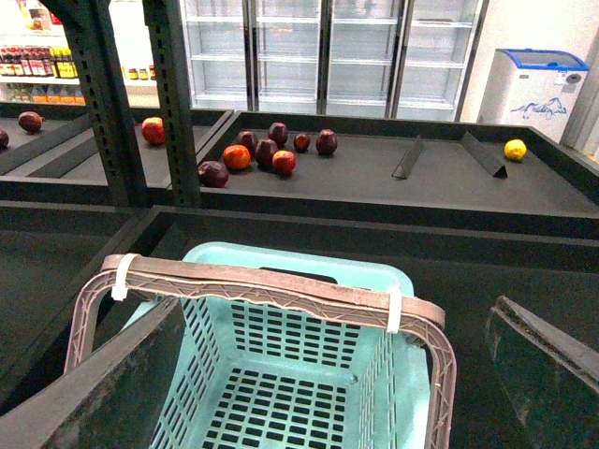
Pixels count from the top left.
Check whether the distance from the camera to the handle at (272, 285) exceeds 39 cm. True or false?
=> False.
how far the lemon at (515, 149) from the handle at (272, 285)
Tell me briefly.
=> Looks like 130.9 cm.
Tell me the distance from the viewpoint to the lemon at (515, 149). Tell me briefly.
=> Maybe 128.4 cm.
